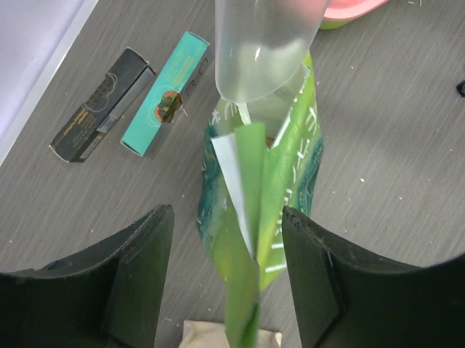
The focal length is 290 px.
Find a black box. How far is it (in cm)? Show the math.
Position in the image: (102, 105)
Opposite edges: (60, 158), (143, 59)
Span in the image = sqrt((143 - 60)^2 + (158 - 59)^2) = 129 px
Actual span: about 18.8 cm
Distance from the camera = focal length * actual span / span in the image = 290 * 18.8 / 129 = 42.3 cm
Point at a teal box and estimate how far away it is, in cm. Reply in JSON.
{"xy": [163, 94], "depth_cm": 40.4}
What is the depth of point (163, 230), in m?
0.12
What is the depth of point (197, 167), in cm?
44.6
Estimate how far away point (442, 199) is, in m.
0.42
